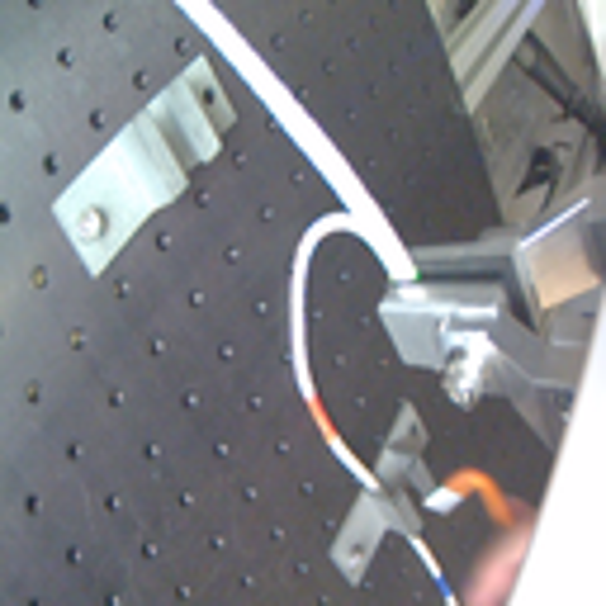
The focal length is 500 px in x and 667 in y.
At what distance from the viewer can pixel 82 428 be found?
19.4 cm

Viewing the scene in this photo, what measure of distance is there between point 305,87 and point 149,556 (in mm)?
196

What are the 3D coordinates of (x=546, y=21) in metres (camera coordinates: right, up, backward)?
(0.350, 0.298, -0.606)

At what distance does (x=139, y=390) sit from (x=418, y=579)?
224 mm

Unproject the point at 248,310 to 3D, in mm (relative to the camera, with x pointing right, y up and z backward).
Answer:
(-25, -3, -242)

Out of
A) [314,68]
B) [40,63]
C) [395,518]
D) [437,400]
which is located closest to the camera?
[40,63]

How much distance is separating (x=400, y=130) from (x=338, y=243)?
0.256 feet

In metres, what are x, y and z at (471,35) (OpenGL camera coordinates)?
(0.145, 0.169, -0.381)

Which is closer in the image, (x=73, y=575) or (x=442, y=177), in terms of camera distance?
(x=73, y=575)

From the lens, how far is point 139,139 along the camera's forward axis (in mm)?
182

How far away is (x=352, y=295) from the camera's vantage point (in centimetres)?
28.2

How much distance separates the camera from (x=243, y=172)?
239mm

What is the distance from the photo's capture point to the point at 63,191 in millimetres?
188

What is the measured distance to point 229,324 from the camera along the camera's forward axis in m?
0.236

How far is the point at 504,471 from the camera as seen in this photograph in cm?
38.5

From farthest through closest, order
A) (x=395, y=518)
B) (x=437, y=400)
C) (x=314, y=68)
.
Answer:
1. (x=437, y=400)
2. (x=395, y=518)
3. (x=314, y=68)

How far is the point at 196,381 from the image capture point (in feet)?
0.739

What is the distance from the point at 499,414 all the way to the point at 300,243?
0.220 meters

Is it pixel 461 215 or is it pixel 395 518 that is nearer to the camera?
pixel 395 518

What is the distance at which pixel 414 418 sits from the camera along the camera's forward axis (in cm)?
31.0

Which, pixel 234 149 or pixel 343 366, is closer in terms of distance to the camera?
pixel 234 149

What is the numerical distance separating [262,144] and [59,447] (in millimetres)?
145

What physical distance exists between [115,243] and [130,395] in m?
0.049
